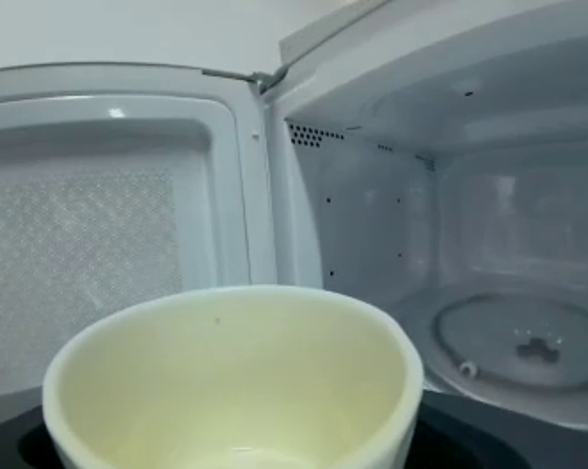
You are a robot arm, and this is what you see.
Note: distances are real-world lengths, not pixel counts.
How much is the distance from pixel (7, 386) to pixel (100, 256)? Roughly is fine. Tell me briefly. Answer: approx 98 millimetres
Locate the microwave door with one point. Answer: (23, 242)
